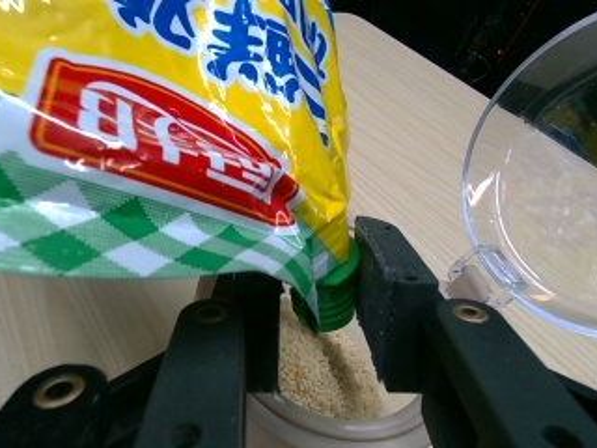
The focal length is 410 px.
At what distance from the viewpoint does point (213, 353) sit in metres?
0.06

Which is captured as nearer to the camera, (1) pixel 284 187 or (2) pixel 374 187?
(1) pixel 284 187

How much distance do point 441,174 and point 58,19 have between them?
1.158 ft

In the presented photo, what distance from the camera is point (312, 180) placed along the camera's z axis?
0.240ft

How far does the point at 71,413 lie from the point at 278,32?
65 millimetres

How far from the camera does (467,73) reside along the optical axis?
1819 mm

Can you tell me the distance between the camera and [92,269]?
46 mm

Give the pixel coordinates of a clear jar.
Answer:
[336,422]

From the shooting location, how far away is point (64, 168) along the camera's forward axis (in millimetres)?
45

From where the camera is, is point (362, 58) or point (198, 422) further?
point (362, 58)

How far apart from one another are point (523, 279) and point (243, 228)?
97 mm

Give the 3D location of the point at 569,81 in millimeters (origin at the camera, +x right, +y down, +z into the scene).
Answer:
(77, -40, 117)

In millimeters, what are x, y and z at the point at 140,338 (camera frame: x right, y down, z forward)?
(-75, 55, 190)

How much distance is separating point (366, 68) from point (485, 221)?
16.03 inches

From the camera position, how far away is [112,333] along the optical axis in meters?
0.19

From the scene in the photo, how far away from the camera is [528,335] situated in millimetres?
258

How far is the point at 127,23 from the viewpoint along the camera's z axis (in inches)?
2.13

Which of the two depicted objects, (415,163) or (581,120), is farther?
(415,163)
